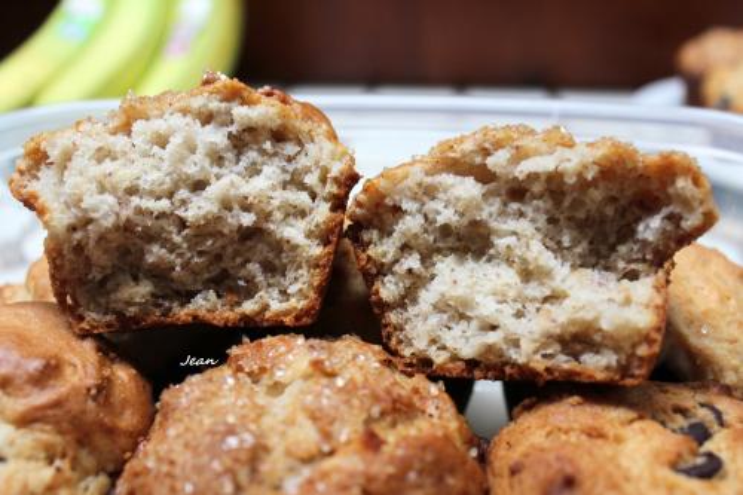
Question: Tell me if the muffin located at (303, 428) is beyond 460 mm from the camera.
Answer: no

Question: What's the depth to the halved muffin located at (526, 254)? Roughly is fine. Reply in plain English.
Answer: It's 257 mm away.

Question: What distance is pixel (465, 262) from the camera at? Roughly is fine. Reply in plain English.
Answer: Depth: 265 mm.

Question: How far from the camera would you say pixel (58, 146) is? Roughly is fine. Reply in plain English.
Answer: It's roughly 264 mm from the lens.

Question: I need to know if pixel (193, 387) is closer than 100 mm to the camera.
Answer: no

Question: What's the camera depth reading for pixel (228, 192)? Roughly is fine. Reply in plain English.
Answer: 262 mm or so.

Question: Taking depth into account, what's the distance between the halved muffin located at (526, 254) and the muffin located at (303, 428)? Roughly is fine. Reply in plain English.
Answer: Estimated: 58 mm.

